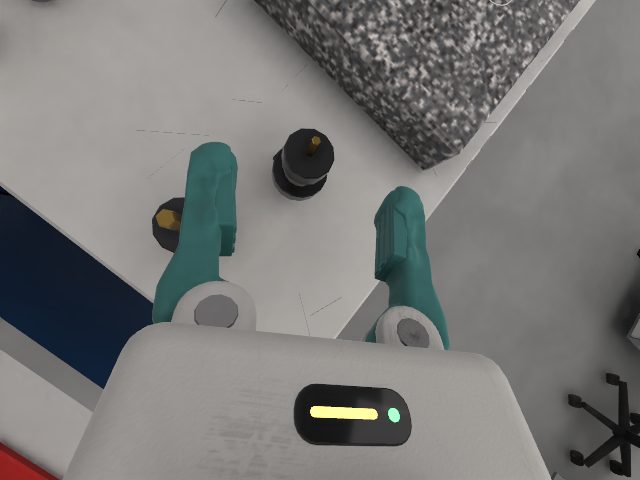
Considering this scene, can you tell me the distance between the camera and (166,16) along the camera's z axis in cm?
27.3

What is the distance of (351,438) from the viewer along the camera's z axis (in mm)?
41

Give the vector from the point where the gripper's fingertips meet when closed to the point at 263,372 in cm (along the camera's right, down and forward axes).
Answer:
(-0.6, 4.3, -7.7)

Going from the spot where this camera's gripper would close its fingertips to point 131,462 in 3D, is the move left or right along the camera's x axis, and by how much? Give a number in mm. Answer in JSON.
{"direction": "left", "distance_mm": 19}

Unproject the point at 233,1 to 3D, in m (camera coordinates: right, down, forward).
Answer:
(-0.089, -0.244, 0.288)

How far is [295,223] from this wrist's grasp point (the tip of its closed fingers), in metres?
0.172

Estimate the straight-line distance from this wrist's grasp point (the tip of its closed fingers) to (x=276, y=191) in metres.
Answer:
0.175

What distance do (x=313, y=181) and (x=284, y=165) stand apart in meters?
0.023

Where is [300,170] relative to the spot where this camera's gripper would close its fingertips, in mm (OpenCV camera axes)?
(-10, -24, 69)

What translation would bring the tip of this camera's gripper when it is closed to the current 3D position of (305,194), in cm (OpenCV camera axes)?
(-0.9, -1.5, 10.8)

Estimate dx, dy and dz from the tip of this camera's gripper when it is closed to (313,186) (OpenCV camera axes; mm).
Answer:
(-2, -22, 110)

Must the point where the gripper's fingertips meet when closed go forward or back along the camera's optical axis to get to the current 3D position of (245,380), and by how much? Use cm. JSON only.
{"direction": "back", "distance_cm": 7.8}

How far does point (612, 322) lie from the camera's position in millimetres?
1438

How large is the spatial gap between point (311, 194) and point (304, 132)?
53 mm

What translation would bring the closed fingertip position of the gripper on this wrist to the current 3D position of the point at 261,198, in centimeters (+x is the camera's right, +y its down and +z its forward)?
(-5.6, -2.0, 16.4)

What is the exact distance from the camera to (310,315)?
0.290m

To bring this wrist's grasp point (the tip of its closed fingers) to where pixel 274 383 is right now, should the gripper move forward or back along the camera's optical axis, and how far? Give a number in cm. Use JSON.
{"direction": "back", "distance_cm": 7.8}

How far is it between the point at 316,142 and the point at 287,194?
2.68 inches

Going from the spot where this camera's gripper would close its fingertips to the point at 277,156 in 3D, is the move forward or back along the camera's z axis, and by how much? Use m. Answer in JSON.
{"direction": "forward", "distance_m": 0.105}

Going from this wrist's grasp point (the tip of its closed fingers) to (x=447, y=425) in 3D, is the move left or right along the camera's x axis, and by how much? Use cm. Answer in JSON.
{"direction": "right", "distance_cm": 2.4}
